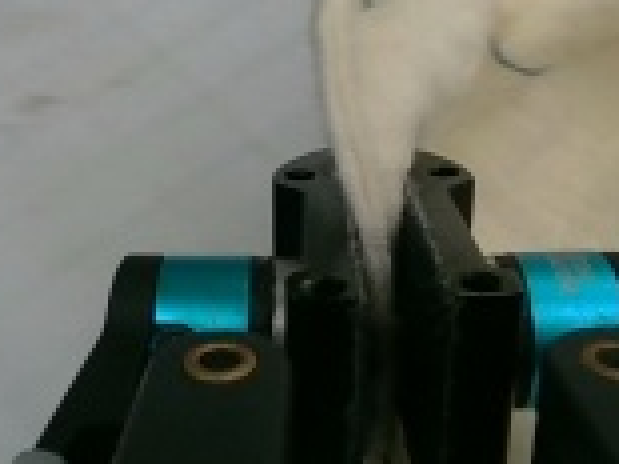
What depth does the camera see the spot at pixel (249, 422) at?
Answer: Approximately 6 cm
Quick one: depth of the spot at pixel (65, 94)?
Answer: Approximately 21 cm
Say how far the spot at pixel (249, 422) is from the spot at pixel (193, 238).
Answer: Approximately 12 cm
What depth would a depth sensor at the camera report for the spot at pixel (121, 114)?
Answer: Approximately 20 cm
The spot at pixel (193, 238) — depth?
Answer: Approximately 18 cm
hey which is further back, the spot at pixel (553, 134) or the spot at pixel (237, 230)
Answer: The spot at pixel (237, 230)
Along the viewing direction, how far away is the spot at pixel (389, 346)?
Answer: Approximately 9 cm
